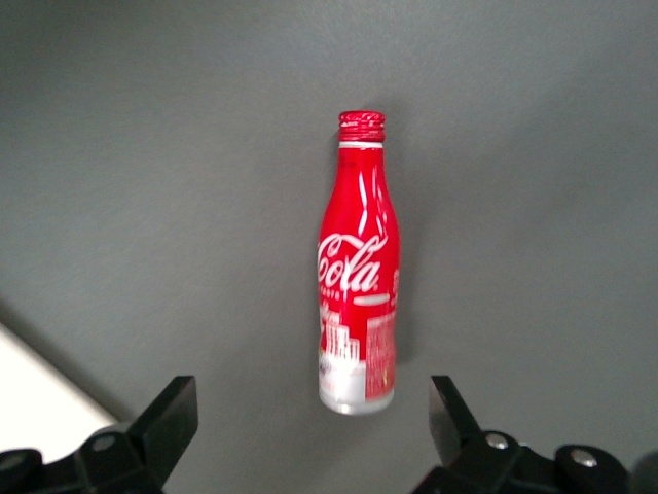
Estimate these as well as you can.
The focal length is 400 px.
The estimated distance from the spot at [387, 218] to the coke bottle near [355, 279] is 0.04 m.
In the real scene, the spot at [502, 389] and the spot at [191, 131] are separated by 0.30 m, point to point.
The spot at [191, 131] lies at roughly 0.26 m from the camera.
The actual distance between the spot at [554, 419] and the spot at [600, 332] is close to 0.08 m.
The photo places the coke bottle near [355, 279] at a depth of 0.23 m.
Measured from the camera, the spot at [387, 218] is 0.23 m away.
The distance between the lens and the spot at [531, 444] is 0.32 m.
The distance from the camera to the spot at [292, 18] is 0.25 m.
